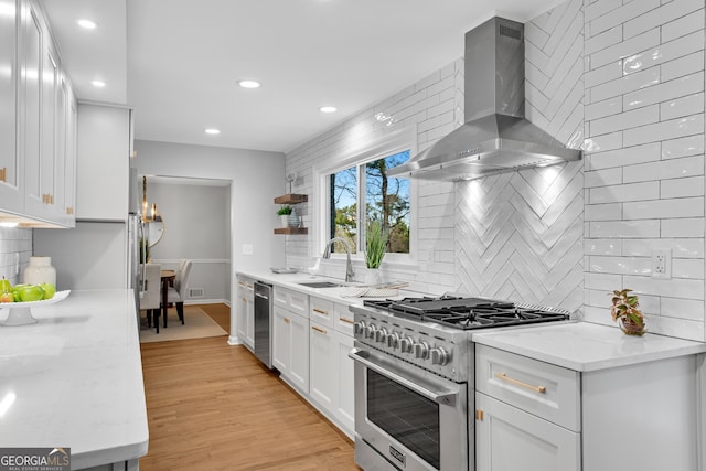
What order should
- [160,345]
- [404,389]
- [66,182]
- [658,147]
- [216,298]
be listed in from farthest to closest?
[216,298] > [160,345] > [66,182] > [404,389] > [658,147]

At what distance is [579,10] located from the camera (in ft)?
7.38

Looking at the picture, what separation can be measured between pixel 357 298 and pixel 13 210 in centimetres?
192

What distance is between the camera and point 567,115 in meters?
2.30

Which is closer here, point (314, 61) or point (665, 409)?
point (665, 409)

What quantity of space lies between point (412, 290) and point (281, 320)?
4.36ft

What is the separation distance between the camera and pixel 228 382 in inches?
167

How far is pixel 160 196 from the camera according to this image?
30.2 ft

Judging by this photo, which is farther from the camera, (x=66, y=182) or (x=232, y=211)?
(x=232, y=211)

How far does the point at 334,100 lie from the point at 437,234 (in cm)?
151

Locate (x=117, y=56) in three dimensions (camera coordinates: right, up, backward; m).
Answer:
(-1.26, 0.96, -2.57)

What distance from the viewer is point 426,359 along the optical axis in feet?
6.77

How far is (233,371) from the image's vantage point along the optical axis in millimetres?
4609

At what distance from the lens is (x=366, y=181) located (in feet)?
14.2

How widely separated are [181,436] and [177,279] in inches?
182

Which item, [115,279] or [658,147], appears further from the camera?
[115,279]

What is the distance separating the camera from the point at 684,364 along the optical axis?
175 cm

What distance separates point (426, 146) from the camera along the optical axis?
3311 mm

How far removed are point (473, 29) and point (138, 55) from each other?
2.02 meters

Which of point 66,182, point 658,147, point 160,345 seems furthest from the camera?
point 160,345

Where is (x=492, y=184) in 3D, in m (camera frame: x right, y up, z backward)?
(0.79, 0.29, -2.73)

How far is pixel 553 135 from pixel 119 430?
2231 millimetres

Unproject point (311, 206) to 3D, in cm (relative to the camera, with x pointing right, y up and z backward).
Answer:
(-45, 31, -525)
